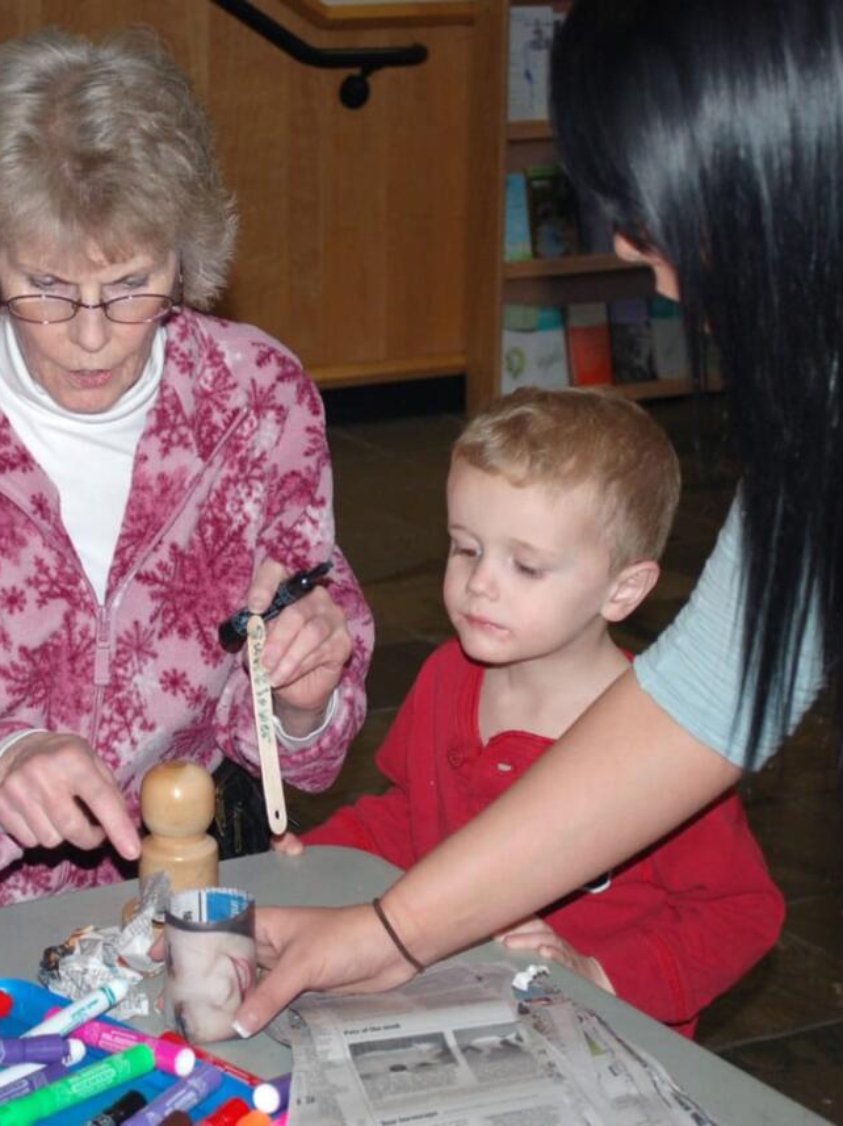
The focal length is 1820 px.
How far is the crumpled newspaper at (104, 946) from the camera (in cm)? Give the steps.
Opposite edges: (146, 881), (146, 1017)
Real size parallel to the image plane ≈ 11.4 cm
Size in the image = 1017 - 881 = 136 px
Distance = focal length · real size / size in the image = 1820 · 11.4 / 136 = 152.6 cm
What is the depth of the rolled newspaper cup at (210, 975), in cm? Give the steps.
Opposite edges: (209, 888), (212, 1044)
Real size parallel to the image plane ≈ 12.3 cm
Size in the image = √((212 - 209)² + (1044 - 888)²) = 156 px
Distance = focal length · real size / size in the image = 1820 · 12.3 / 156 = 143.5 cm
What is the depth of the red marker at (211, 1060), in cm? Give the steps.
Opposite edges: (160, 1034), (258, 1084)
Real size parallel to the image plane ≈ 8.4 cm
Size in the image = √((258 - 160)² + (1084 - 1034)²) = 110 px
Distance = focal length · real size / size in the image = 1820 · 8.4 / 110 = 139.0 cm
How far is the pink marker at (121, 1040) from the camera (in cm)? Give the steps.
Opposite edges: (72, 1030), (197, 1063)
Real size parallel to the image plane ≈ 10.1 cm
Size in the image = √((197 - 72)² + (1063 - 1030)²) = 129 px
Distance = focal length · real size / size in the image = 1820 · 10.1 / 129 = 142.5 cm
